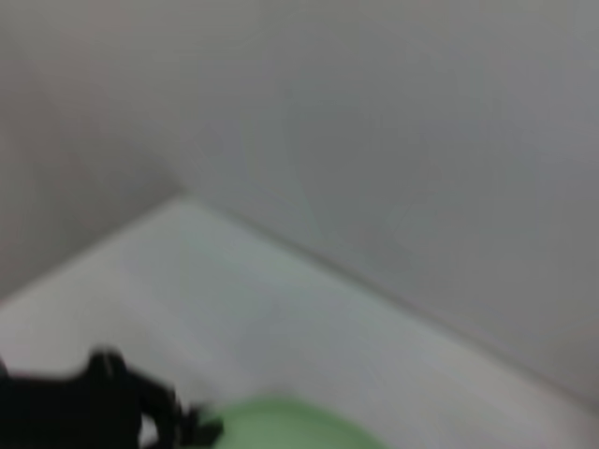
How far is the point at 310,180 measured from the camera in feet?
1.915

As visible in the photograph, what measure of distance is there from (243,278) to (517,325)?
0.302 meters

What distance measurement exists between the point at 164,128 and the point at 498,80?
0.468 meters

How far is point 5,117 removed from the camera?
41.08 inches

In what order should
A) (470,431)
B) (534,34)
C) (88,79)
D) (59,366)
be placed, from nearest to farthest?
(534,34) → (470,431) → (59,366) → (88,79)

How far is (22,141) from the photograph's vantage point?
3.500 ft

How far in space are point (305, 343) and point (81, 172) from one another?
668mm

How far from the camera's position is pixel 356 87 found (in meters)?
0.461

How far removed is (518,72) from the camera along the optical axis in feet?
1.193

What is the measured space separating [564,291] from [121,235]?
0.551 meters

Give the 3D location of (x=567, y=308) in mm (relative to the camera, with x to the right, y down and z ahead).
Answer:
(204, 64, 445)

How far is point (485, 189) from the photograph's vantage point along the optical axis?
17.14 inches

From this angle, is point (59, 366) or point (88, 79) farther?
point (88, 79)

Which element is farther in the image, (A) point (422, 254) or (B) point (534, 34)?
(A) point (422, 254)

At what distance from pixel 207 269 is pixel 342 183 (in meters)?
0.218

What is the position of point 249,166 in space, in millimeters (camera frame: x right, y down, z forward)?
(-65, -69, 647)

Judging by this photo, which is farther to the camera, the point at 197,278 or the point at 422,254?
the point at 197,278

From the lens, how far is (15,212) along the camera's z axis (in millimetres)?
1081

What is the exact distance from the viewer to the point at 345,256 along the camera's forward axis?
62.9cm

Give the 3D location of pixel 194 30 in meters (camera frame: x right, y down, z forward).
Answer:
(-0.109, -0.190, 0.555)

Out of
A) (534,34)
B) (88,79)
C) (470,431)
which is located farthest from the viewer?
(88,79)

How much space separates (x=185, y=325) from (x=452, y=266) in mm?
284

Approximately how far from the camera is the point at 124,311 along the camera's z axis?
0.635 metres
